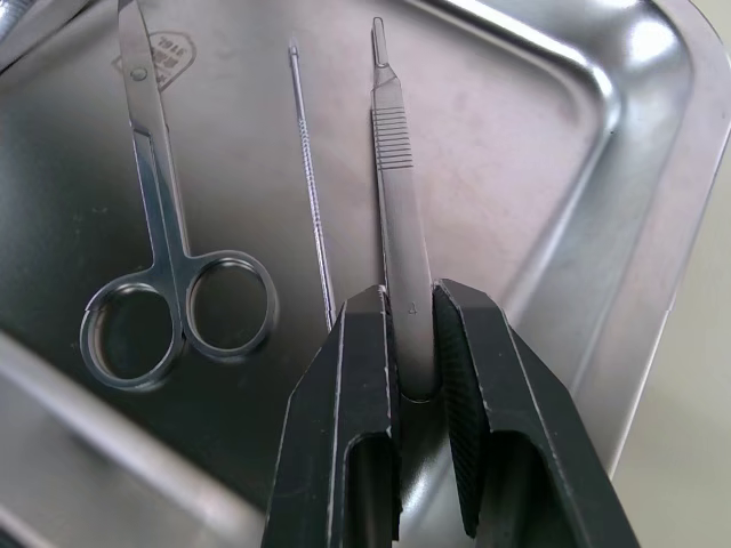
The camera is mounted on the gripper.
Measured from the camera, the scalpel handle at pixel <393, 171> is 11.6 cm away.
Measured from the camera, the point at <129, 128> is 12.9 cm away.
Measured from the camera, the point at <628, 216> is 10.7 cm away.
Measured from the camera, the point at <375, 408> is 6.2 cm away.
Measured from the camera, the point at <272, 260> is 11.4 cm away.
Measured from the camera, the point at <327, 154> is 12.5 cm away.
